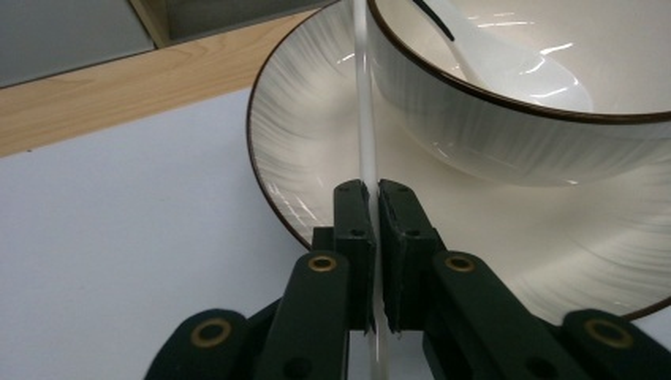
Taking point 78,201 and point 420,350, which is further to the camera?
point 78,201

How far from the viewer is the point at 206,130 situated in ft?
0.586

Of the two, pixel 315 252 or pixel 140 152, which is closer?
pixel 315 252

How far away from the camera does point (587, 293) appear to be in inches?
4.08

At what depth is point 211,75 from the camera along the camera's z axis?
0.766 ft

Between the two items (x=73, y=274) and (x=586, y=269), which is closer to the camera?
(x=586, y=269)

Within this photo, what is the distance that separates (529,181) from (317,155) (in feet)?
0.272

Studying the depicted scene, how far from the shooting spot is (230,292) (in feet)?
0.430

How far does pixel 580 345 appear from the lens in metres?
0.053

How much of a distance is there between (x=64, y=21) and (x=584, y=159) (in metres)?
1.366

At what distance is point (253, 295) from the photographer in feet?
0.426

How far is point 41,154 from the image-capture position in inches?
7.04

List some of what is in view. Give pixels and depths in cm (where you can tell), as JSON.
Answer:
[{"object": "white bowl", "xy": [540, 129], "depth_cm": 7.8}, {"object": "white spoon", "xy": [508, 59], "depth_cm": 13.4}, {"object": "thin white stick", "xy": [361, 95]}, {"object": "white plate", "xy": [307, 133], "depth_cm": 15.5}]

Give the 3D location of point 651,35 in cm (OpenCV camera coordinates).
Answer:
(11.0, -5.3, 11.8)

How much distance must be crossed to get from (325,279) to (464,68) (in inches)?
3.91

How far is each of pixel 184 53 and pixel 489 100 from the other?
24.0 centimetres

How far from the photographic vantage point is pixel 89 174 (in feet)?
0.553

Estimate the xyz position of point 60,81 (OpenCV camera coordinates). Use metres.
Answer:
(-0.197, -0.078, 0.245)
